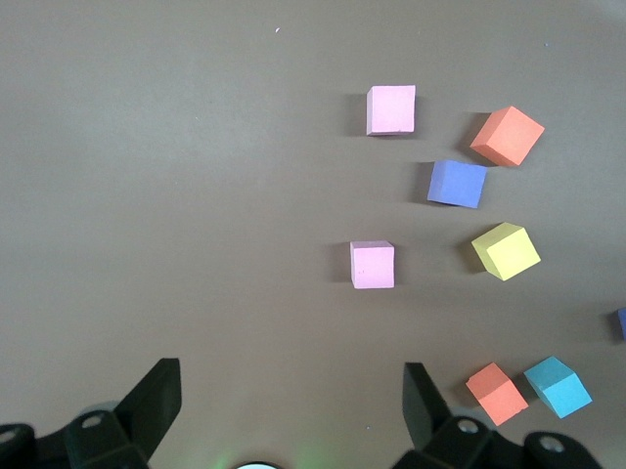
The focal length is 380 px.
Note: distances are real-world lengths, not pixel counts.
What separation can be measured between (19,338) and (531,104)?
94.0 centimetres

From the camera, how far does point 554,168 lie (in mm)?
604

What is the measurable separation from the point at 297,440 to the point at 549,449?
26.89 inches

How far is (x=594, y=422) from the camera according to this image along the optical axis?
68.3 centimetres

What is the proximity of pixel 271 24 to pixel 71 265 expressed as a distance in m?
0.51

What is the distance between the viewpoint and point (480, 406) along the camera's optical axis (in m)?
0.68

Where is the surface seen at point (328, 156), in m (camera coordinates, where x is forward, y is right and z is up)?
(0.601, 0.019, 0.130)

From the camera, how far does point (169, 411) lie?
140 millimetres

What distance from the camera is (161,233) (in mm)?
623

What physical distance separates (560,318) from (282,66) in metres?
0.62

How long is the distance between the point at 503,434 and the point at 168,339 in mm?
627

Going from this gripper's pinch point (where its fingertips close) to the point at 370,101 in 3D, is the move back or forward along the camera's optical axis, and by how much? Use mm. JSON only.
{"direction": "forward", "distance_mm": 388}

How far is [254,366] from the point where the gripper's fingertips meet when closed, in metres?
0.54

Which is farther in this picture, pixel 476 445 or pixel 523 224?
pixel 523 224

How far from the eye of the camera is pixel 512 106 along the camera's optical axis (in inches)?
20.88

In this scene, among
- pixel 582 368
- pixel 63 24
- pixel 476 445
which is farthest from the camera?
pixel 582 368

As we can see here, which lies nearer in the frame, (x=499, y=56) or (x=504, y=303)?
(x=499, y=56)

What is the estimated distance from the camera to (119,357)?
662mm

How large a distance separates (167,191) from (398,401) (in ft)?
1.76

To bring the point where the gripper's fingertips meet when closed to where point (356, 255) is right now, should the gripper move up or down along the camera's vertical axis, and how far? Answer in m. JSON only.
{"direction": "up", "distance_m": 0.037}

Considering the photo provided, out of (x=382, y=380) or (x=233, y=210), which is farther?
(x=382, y=380)

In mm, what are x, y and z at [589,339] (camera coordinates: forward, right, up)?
(655, 476, -176)

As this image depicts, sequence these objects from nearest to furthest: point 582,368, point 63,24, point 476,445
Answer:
point 476,445 < point 63,24 < point 582,368

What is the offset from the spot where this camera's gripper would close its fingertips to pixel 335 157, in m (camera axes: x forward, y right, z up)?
(0.437, 0.040, 0.191)

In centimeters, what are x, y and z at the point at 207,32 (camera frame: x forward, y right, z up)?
(56.8, -16.3, 31.1)

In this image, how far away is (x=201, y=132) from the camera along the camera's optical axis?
594mm

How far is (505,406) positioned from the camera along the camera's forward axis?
2.015ft
